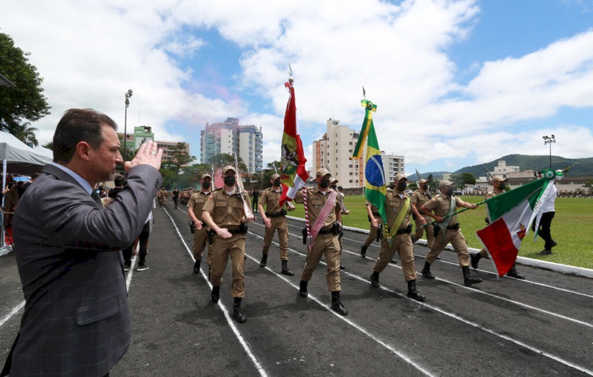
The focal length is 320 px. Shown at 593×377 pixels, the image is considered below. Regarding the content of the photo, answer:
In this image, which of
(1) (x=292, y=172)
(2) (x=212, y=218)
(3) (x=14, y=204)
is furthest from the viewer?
(3) (x=14, y=204)

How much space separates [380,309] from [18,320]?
216 inches

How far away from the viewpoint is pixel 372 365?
3.53 metres

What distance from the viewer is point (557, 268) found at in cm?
754

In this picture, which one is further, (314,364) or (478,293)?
(478,293)

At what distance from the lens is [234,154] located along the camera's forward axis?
6.42 metres

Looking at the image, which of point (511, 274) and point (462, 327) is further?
point (511, 274)

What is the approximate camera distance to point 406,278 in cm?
594

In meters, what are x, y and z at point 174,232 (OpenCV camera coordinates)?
(-5.83, 2.09, 15.47)

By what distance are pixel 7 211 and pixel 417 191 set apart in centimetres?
1291

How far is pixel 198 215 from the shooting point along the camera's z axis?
899cm

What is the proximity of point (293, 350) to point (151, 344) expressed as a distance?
69.5 inches

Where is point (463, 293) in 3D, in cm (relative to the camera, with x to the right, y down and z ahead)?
(315, 198, 610)

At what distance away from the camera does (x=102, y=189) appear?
14391mm

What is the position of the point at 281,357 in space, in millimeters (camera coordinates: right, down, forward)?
(-176, 1938, 3713)

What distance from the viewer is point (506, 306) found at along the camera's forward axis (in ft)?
17.8

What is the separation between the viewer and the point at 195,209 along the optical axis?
864cm

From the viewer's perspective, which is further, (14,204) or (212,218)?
(14,204)

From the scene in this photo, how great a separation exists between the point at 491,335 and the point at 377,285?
2.47 metres

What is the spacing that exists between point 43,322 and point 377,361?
3.32 metres

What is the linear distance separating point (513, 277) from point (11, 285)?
415 inches

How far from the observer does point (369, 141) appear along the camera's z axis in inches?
286

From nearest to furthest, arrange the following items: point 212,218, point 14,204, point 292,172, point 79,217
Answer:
point 79,217, point 212,218, point 292,172, point 14,204
